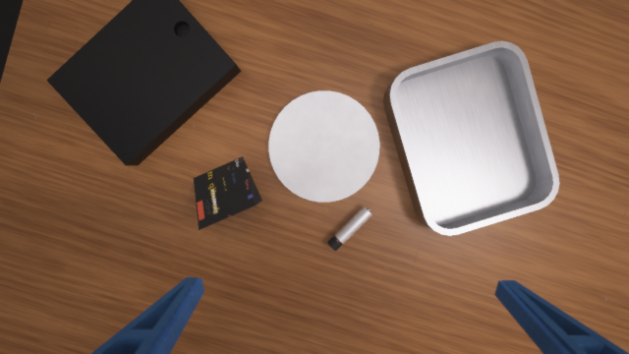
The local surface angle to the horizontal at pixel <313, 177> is 0 deg.
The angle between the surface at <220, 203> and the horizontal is 35 deg.
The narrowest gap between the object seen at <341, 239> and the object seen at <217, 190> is 66 mm.
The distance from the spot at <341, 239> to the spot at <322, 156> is 71 mm.
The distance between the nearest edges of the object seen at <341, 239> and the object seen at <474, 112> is 37 mm.
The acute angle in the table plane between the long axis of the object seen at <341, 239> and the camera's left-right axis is 45 deg.
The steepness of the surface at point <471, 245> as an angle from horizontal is 0 deg.
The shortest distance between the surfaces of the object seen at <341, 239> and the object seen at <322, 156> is 14 mm.
